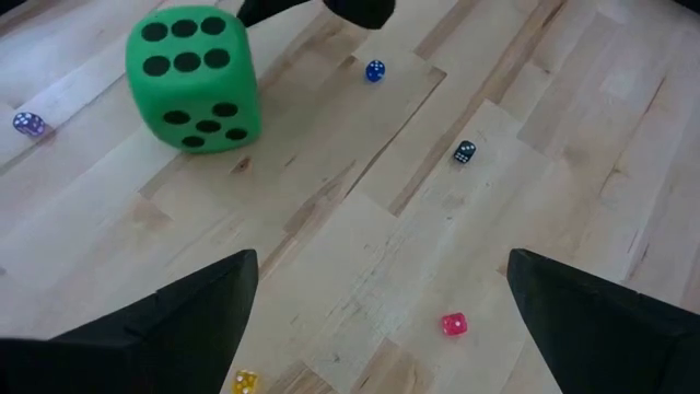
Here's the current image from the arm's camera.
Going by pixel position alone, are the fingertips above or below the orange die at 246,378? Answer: above
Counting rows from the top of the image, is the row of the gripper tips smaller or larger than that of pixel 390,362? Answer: smaller
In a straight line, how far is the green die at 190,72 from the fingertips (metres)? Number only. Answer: 0.184
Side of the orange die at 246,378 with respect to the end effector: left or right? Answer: left
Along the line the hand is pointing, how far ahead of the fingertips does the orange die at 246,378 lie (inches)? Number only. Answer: 3.3
